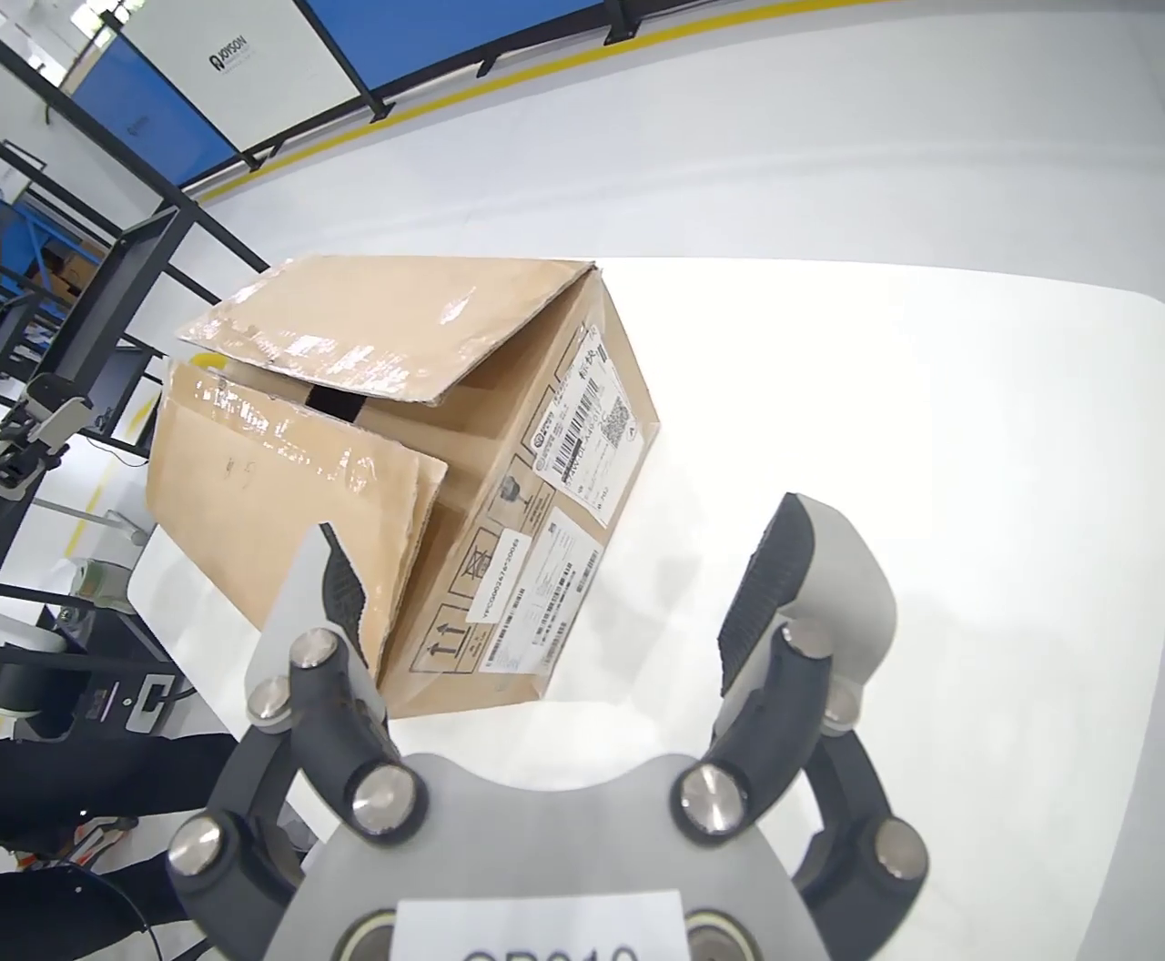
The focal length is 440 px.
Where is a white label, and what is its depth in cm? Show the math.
Location: (560, 569)
Edges: (513, 672), (578, 526)
Size in the image = √((578 − 513)² + (672 − 526)²) = 160 px
Real size ≈ 9.9 cm
Distance = focal length × real size ÷ size in the image = 440 × 9.9 ÷ 160 = 27.2 cm
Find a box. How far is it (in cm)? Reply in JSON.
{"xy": [503, 371], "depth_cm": 22.0}
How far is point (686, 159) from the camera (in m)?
1.300
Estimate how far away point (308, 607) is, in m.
0.089
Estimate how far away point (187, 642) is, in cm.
47.8
